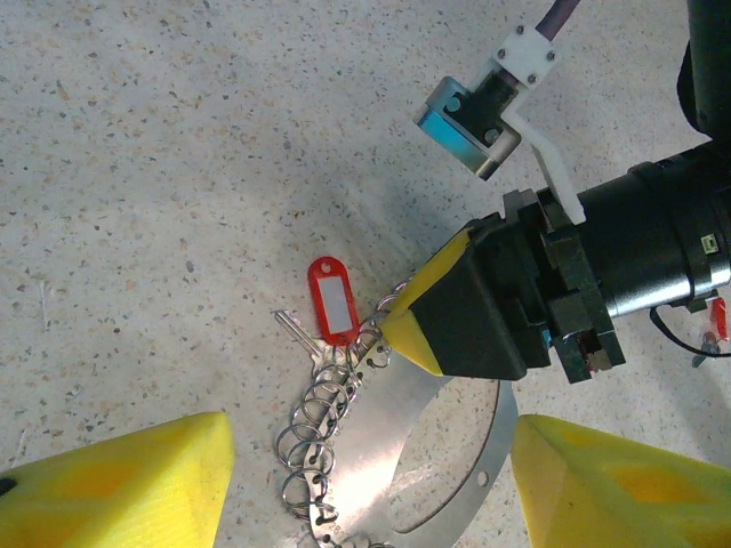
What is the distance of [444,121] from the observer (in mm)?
171

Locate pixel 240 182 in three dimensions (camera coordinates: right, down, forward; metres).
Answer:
(-0.064, -0.047, 0.227)

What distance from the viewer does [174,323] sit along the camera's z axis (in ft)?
0.660

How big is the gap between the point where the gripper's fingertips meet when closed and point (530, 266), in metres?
0.110

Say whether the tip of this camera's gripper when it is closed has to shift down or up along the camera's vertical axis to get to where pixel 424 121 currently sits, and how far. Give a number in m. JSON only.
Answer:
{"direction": "up", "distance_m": 0.094}

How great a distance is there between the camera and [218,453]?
8.8cm

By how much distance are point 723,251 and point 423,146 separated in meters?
0.177

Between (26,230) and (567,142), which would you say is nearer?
(26,230)

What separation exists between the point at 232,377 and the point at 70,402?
0.213 ft

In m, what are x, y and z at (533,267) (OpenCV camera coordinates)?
(0.067, -0.002, 0.175)

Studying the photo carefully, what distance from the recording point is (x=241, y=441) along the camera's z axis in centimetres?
20.7

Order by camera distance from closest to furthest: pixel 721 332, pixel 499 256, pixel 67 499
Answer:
pixel 67 499, pixel 499 256, pixel 721 332

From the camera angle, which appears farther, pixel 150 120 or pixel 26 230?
pixel 150 120

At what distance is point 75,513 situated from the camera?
0.059 m

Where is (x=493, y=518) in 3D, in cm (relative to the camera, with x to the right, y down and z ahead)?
(7.9, 15.0, 27.0)

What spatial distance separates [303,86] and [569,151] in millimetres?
235

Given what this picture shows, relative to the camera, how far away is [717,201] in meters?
0.158

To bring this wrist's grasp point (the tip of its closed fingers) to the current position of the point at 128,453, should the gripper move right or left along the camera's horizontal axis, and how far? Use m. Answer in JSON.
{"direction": "left", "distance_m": 0.040}

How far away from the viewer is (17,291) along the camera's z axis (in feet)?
0.574

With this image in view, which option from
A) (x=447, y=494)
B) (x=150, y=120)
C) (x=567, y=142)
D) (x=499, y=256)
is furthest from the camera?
(x=567, y=142)

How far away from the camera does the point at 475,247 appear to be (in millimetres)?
182

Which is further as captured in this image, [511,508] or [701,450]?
[701,450]

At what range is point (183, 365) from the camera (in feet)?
0.656

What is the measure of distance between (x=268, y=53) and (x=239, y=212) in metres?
0.096

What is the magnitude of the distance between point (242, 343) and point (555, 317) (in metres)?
0.140

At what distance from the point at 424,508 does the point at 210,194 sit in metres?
0.204

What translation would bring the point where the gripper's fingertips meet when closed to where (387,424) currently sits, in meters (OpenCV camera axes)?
(0.011, 0.049, 0.152)
